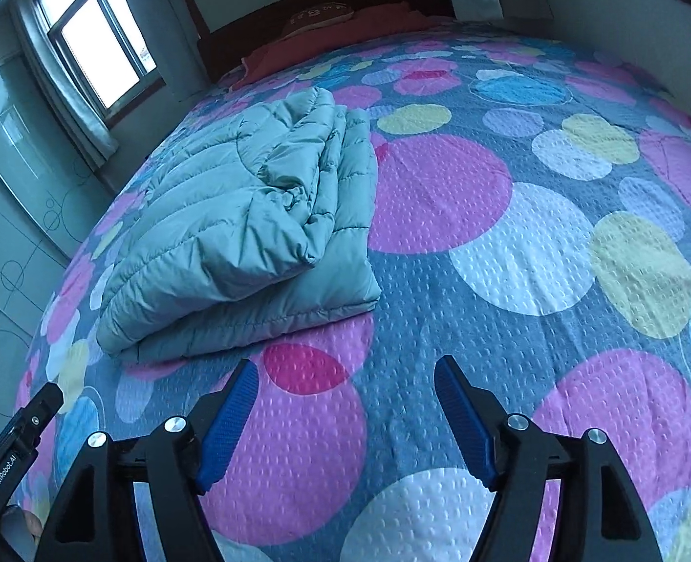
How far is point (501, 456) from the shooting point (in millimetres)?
61

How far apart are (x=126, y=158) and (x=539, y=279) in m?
2.566

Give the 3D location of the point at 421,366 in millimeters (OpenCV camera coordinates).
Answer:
(42, 47, 156)

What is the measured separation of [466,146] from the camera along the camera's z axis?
26.7 cm

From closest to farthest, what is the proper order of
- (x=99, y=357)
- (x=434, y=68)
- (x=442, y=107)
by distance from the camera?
(x=99, y=357) < (x=442, y=107) < (x=434, y=68)

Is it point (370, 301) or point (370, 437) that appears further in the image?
point (370, 301)

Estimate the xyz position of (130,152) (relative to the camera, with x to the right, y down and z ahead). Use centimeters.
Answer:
(-163.1, -98.3, 169.0)

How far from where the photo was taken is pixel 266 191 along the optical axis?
0.177 metres

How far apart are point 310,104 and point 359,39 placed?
1.112m

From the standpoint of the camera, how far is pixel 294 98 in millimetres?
248

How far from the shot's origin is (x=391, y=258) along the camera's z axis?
0.210 metres

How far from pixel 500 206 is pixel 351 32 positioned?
49.57 inches

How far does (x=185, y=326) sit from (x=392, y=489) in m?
0.162

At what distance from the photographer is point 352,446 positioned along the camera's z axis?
13.8cm

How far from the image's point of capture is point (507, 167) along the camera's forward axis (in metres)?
0.230

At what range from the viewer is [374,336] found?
0.177 m

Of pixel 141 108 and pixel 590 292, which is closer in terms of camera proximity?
pixel 590 292

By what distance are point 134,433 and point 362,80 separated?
2.102ft

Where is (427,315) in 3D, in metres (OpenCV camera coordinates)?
(0.049, 0.020, 0.174)

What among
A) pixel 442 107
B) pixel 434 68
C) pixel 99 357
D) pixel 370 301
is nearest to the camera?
pixel 370 301

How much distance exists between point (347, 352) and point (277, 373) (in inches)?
1.85

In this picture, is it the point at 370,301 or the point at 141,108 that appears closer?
the point at 370,301

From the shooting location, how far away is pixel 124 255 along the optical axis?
0.202 meters
